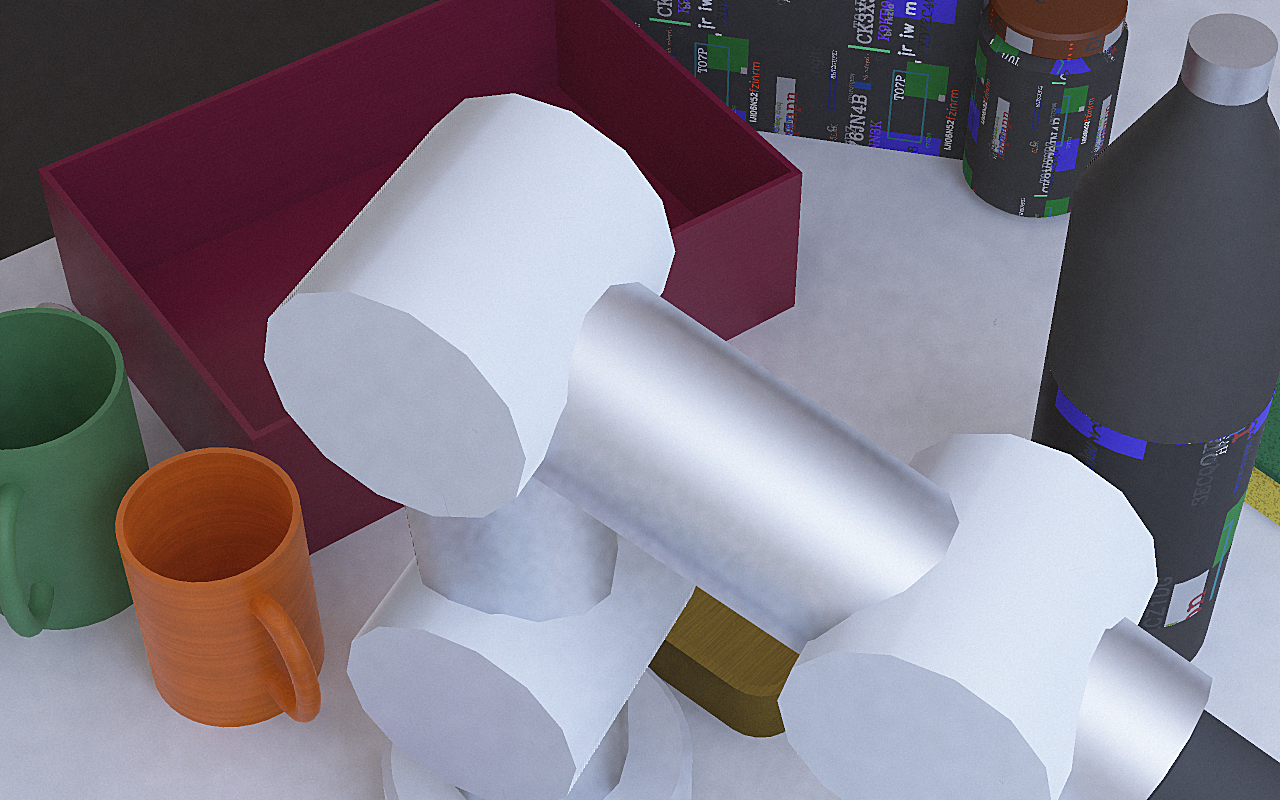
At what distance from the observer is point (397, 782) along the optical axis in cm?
92.9

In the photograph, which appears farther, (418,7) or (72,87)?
(418,7)

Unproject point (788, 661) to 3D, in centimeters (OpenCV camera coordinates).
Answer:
(6.3, 11.1, 100.7)

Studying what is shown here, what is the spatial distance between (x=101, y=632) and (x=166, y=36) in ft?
2.206

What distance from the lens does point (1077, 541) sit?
2.502 feet

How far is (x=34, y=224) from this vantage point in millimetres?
1628

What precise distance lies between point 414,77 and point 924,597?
55.1cm

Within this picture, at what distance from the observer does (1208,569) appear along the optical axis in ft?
3.138

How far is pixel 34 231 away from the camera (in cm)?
163.2

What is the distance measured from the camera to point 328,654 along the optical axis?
1015mm

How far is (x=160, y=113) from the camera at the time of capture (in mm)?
1632

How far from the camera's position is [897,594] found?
746mm

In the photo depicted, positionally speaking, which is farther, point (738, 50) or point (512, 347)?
point (738, 50)

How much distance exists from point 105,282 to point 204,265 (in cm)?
9.8

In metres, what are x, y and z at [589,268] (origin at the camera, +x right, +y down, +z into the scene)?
(-0.016, -0.041, 0.739)

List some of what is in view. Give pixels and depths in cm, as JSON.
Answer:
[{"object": "mug", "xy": [64, 473], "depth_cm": 95.7}]

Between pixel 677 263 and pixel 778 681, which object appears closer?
pixel 778 681

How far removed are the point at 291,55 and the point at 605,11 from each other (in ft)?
1.775
